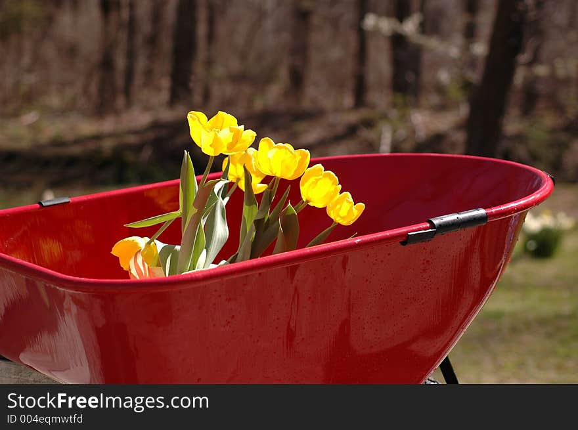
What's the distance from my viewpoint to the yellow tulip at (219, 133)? 4.6 ft
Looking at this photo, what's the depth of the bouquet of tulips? 5.0 ft
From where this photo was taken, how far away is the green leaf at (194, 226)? 4.7 ft
